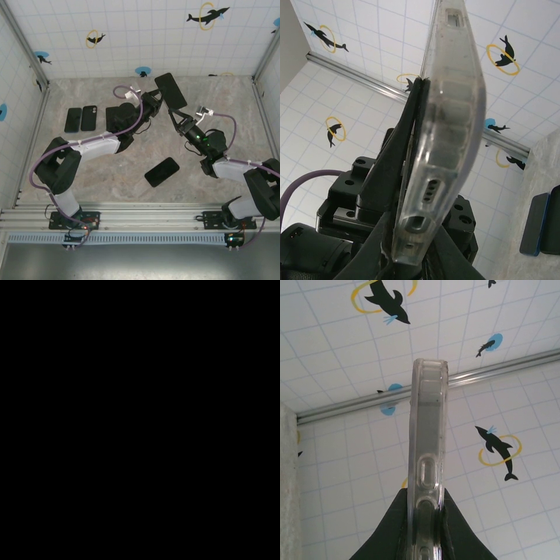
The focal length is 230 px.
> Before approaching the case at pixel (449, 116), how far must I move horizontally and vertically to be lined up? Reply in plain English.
That's 0.8 centimeters to the right and 5.6 centimeters up.
